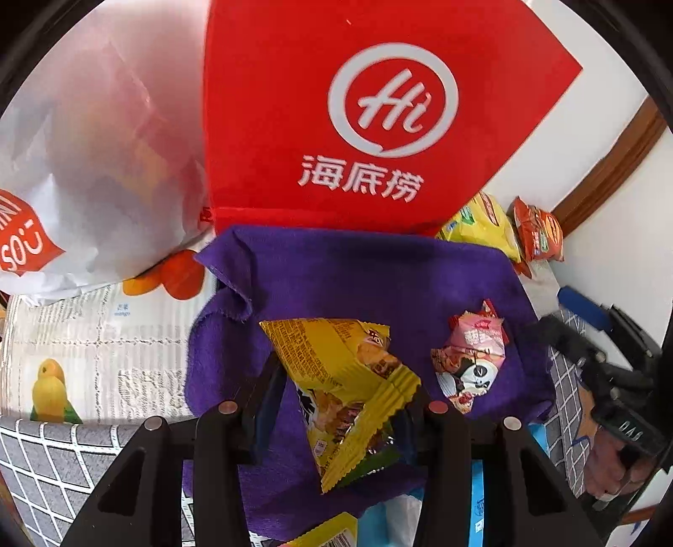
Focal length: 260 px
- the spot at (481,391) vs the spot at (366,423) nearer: the spot at (366,423)
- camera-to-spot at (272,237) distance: 0.201 meters
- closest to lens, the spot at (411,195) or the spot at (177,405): the spot at (177,405)
